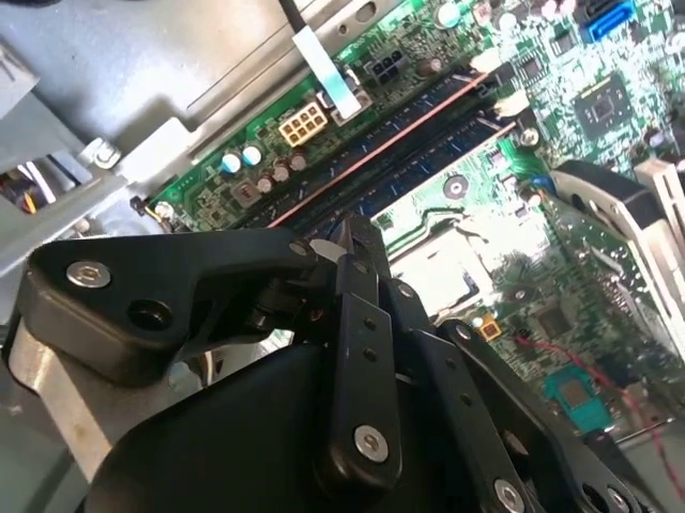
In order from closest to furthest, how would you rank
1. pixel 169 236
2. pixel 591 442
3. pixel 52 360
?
pixel 52 360 → pixel 169 236 → pixel 591 442

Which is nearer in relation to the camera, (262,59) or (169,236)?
(169,236)

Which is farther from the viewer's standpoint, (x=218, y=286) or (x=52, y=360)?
(x=218, y=286)

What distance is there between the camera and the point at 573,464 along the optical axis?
0.267 feet

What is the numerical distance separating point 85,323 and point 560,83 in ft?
0.652

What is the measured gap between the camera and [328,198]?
0.642 feet

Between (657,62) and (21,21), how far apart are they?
0.272 m

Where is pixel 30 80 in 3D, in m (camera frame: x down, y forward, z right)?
(-0.056, 0.135, -0.100)

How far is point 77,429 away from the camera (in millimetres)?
62

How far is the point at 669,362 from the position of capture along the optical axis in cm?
18.3

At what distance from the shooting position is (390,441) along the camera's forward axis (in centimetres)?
6.5

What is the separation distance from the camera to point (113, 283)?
0.069 metres

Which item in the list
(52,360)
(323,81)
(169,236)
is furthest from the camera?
(323,81)

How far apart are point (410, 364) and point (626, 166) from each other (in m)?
0.174

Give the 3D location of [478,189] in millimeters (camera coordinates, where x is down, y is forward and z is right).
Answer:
(-32, 203, 66)

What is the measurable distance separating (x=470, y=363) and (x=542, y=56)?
0.468 feet

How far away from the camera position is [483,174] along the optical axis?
0.200 metres

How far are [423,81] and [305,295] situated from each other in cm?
11.7

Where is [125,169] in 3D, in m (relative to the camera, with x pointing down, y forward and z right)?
(-0.040, 0.196, -0.101)

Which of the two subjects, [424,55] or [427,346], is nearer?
[427,346]

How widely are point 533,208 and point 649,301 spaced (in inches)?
2.73

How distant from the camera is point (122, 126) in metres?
0.198

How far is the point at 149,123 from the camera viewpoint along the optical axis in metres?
0.198
